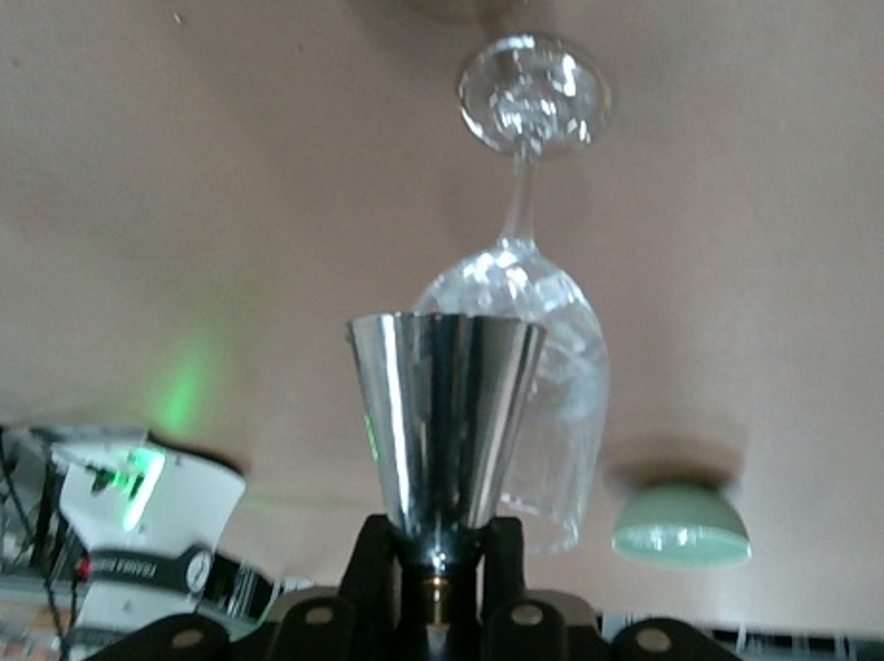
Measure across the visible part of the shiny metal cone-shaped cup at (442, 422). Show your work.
Real size ≈ 4.9 cm
Edge pixels: (437, 572), (447, 315)
Size in the image = √((447 - 437)² + (572 - 315)²) = 257 px
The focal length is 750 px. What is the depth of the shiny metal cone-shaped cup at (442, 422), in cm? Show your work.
Depth = focal length × real size / size in the image = 750 × 4.9 / 257 = 14.3 cm
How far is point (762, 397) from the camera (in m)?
0.558
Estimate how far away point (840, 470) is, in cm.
65.9
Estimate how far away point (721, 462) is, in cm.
67.8
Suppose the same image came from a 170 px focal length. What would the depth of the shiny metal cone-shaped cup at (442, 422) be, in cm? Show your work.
Depth = focal length × real size / size in the image = 170 × 4.9 / 257 = 3.2 cm
